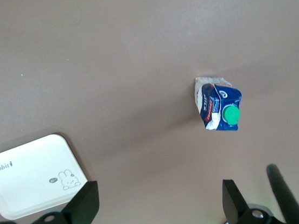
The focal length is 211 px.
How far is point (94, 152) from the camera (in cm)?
62.5
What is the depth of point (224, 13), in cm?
52.6
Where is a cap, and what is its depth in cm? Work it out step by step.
Position in the image: (232, 115)
Opposite edges: (231, 105), (231, 125)
Span in pixels = 125 − 105 = 20 px
Real span ≈ 3.7 cm
Depth = focal length × real span / span in pixels = 211 × 3.7 / 20 = 39.0 cm
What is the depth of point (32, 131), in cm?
60.4
